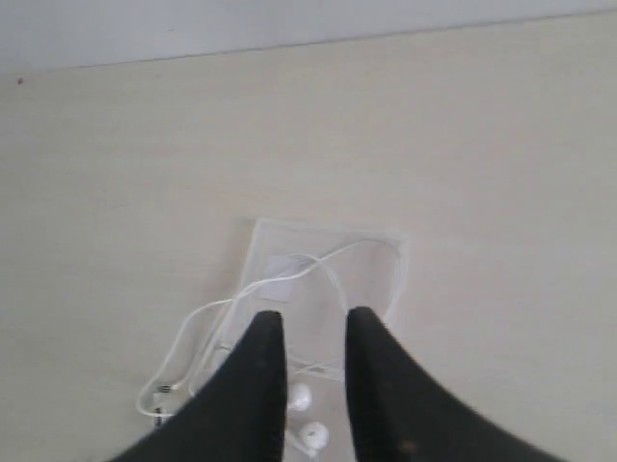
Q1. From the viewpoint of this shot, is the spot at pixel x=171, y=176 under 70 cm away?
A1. Yes

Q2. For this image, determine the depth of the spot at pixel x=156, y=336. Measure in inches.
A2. 13.9

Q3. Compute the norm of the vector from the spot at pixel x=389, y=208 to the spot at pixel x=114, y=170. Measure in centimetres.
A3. 26.0

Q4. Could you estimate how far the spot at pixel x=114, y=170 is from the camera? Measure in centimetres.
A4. 43.4

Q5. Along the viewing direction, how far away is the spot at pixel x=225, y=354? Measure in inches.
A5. 12.9

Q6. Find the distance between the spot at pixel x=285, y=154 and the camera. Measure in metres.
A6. 0.369

